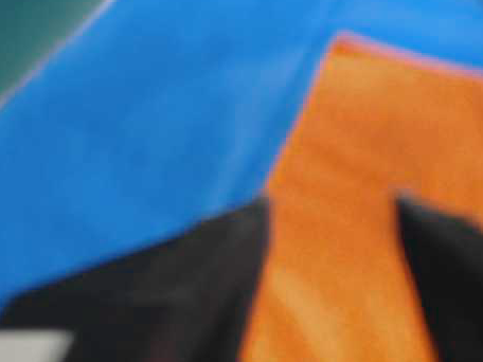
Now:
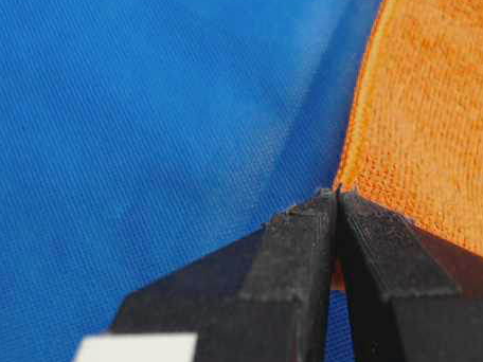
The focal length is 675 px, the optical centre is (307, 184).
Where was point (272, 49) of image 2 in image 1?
[190, 201]
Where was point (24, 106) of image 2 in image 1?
[39, 229]
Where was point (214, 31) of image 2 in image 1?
[156, 191]
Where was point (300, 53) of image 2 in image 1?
[206, 203]
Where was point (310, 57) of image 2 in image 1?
[212, 205]
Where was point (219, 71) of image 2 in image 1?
[158, 212]
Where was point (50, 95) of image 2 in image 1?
[55, 223]
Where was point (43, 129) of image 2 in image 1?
[50, 241]
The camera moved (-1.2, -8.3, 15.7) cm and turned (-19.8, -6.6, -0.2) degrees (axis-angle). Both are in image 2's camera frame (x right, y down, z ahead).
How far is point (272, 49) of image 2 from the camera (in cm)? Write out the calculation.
In image 1: (190, 201)
Lens distortion: small
Without the rotation = (190, 201) rotated by (19.8, 6.6, 0.2) degrees = (266, -39)
Disparity in y = -39 - 49 = -88 px
Pixels from centre = -39 - 184 = -223 px
Depth = (focal length · move down - pixels from centre · move ahead) / disparity = (675 · (-8.3) - (-223) · 15.7) / (-88) = (-5602.5 - (-3501.1)) / (-88) = -2101.4 / (-88) = 23.9 cm
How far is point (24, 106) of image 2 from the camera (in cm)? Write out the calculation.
In image 1: (39, 229)
Lens distortion: small
Without the rotation = (39, 229) rotated by (19.8, 6.6, 0.2) degrees = (118, -8)
Disparity in y = -8 - 106 = -114 px
Pixels from centre = -8 - 184 = -192 px
Depth = (focal length · move down - pixels from centre · move ahead) / disparity = (675 · (-8.3) - (-192) · 15.7) / (-114) = (-5602.5 - (-3014.4)) / (-114) = -2588.1 / (-114) = 22.7 cm
